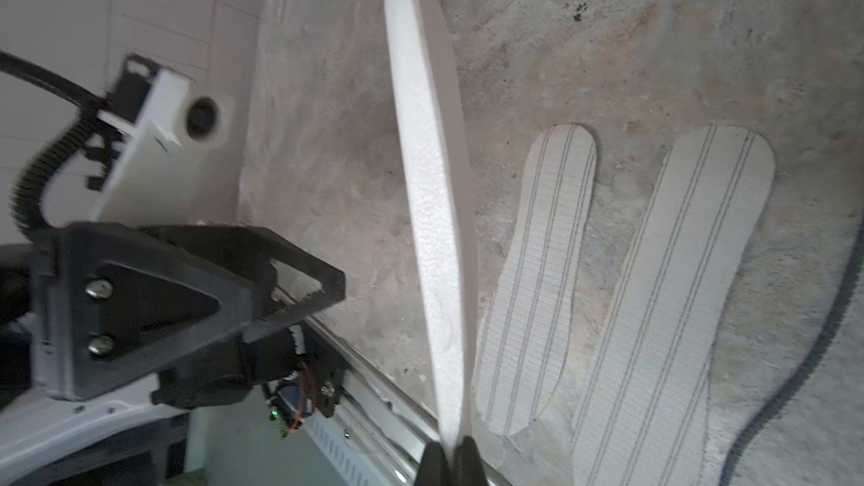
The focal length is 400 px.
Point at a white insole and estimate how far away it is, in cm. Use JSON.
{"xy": [526, 329], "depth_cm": 30.1}
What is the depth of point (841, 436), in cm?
18.6
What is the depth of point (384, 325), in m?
0.41
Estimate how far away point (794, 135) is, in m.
0.20
